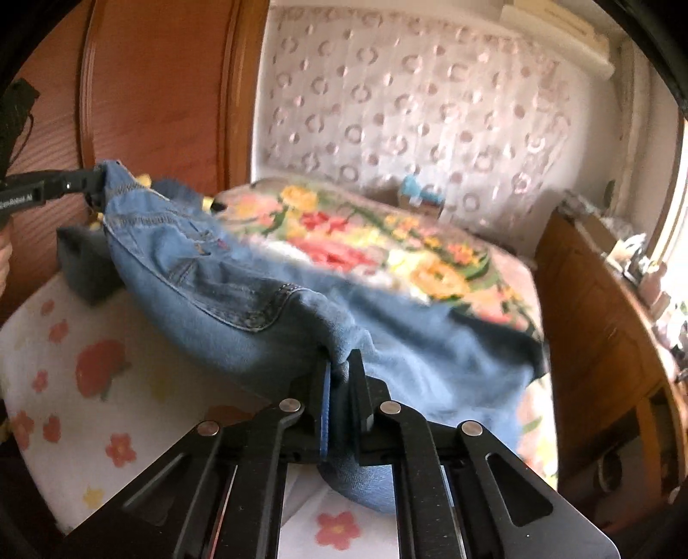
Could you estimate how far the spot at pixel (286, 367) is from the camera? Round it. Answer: The spot at pixel (286, 367) sits about 12 centimeters away.
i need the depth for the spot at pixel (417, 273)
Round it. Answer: The camera is 87 centimeters from the spot at pixel (417, 273).
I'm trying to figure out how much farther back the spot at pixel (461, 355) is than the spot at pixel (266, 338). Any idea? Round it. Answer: Something like 11 centimeters.
